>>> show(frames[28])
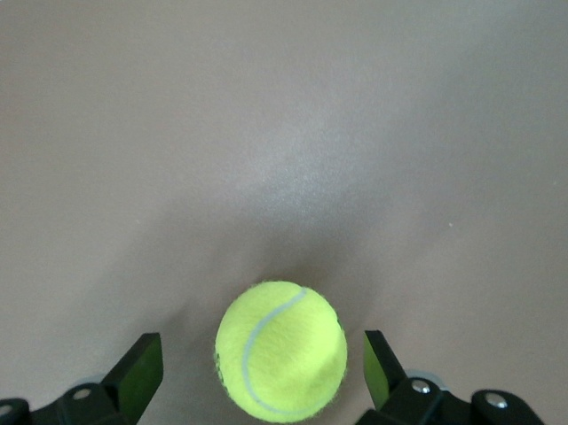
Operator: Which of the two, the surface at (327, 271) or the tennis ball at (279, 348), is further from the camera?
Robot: The surface at (327, 271) is deeper.
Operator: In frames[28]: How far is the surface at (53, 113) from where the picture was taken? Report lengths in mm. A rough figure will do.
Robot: It's roughly 214 mm from the lens.
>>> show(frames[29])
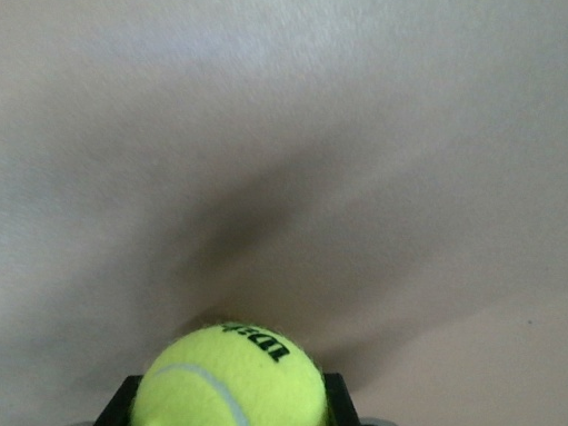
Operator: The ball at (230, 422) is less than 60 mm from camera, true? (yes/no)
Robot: No.
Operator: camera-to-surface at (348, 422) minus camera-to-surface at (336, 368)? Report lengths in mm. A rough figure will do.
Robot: I'd say -51 mm.
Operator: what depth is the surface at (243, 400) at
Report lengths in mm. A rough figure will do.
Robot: I'd estimate 122 mm.
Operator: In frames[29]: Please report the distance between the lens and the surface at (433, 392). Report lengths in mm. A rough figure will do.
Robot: 179 mm, roughly.
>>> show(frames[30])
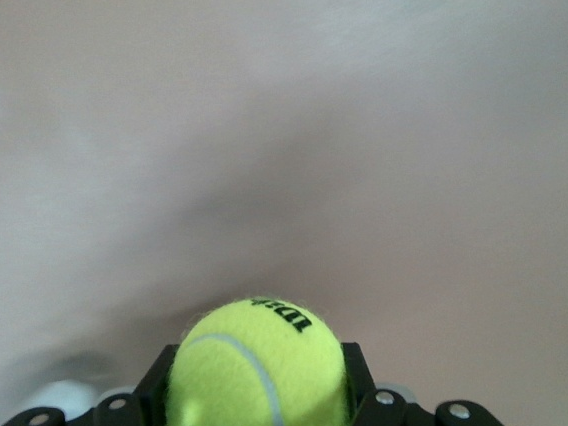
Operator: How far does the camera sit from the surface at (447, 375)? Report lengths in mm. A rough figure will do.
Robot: I'd estimate 493 mm.
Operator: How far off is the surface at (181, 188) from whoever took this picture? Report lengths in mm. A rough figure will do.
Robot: The camera is 441 mm from the surface at (181, 188).
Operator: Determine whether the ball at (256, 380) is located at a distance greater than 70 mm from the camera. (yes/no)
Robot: Yes.
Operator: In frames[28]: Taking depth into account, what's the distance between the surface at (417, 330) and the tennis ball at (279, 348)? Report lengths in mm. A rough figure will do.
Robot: Estimated: 104 mm.
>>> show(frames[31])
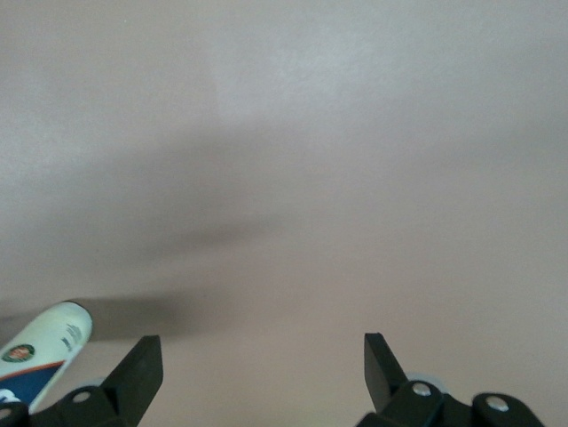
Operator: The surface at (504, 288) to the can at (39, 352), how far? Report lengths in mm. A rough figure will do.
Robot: 655 mm or so.
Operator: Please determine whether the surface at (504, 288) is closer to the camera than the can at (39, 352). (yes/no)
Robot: No.
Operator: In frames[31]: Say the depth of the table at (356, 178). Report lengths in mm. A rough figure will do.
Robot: It's 470 mm away.
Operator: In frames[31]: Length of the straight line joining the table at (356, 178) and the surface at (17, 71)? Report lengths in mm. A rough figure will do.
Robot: Around 437 mm, point to point.
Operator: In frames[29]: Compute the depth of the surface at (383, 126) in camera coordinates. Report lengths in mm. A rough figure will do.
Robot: 146 mm.
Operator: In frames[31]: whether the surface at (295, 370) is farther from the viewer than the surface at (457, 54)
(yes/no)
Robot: Yes.
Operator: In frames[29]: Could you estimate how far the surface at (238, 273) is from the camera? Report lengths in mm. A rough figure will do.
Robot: Estimated at 157 mm.
